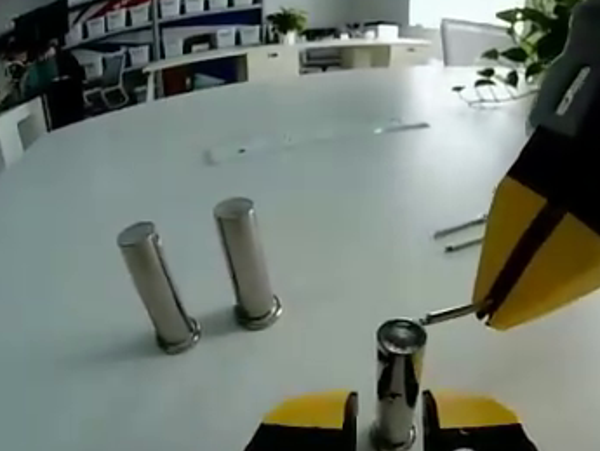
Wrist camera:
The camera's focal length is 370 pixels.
<question>How far is the spot at (253, 28) from where the picture was taken (cm)?</question>
<answer>roughly 461.0 centimeters</answer>
<question>What's the spatial distance between the spot at (360, 127) and the spot at (444, 13) (cm)?</question>
<answer>roughly 376.7 centimeters</answer>
<question>Could you estimate how far the spot at (479, 147) is from the camera (cm)?</question>
<answer>roughly 39.5 centimeters</answer>
<question>depth check: the spot at (360, 127) vs the spot at (444, 13), which is farther</question>
<answer>the spot at (444, 13)</answer>
<question>Distance from camera to the spot at (237, 25) minus distance to the spot at (244, 288): what is it (cm)?</question>
<answer>roughly 438.4 centimeters</answer>
